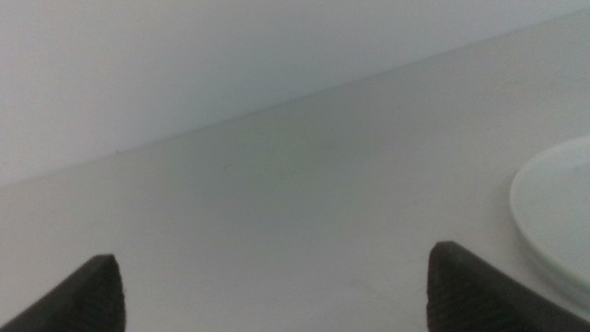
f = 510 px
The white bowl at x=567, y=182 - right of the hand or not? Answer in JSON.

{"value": true}

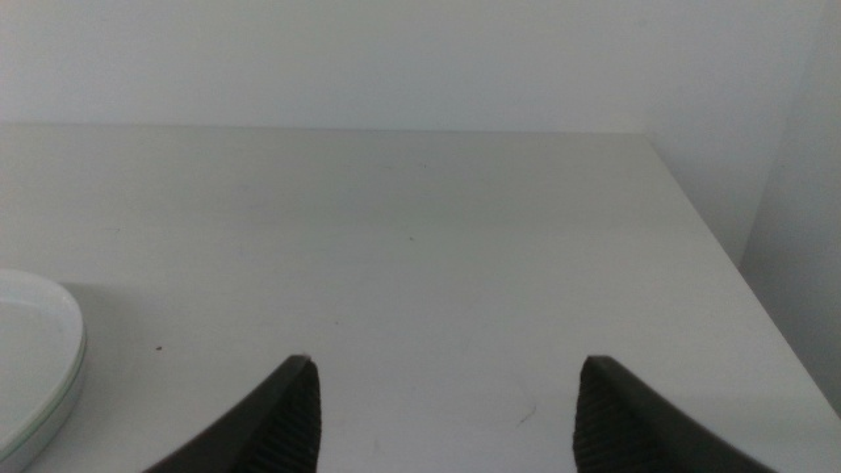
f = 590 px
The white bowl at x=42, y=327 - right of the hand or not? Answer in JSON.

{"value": false}

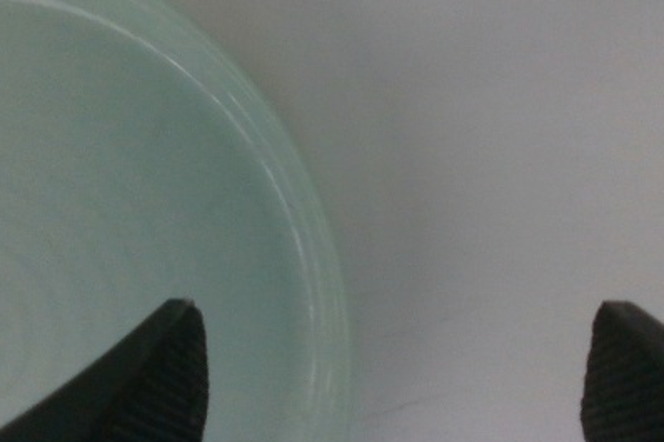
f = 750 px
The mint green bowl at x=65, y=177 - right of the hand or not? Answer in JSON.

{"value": false}

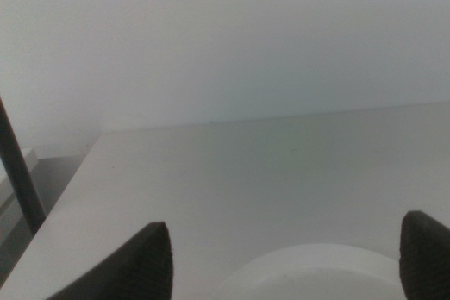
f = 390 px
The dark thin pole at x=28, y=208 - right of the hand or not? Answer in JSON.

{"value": false}

